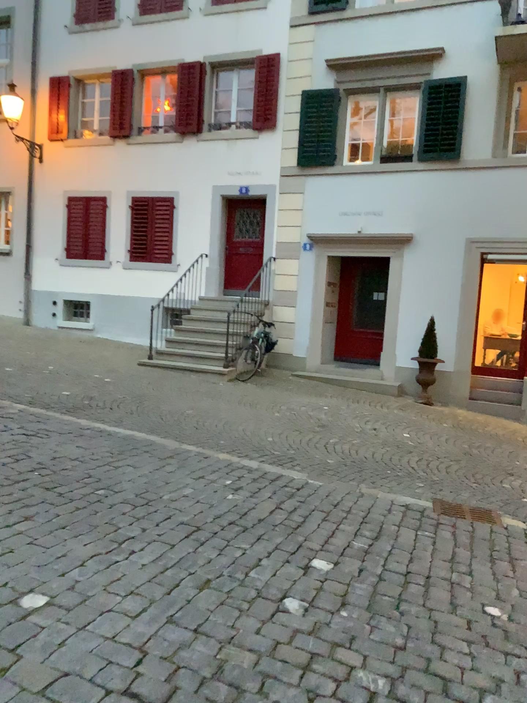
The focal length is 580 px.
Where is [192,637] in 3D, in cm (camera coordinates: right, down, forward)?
(-29, 121, 239)

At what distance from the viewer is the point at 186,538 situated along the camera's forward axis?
136 inches

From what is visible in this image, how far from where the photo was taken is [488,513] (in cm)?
476

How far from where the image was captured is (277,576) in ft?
10.2

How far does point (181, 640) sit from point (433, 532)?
2.44 metres

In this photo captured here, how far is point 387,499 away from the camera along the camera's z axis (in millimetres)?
4898

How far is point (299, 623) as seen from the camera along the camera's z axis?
104 inches

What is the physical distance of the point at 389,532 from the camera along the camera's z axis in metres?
4.09

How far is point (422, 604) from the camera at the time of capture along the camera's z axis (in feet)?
9.88

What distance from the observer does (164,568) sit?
300cm

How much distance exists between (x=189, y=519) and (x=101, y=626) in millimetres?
1429

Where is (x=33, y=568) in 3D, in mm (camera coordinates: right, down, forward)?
(-1101, 1077, 2793)

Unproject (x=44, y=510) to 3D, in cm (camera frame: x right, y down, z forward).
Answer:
(-133, 101, 353)

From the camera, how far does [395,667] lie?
2404 millimetres
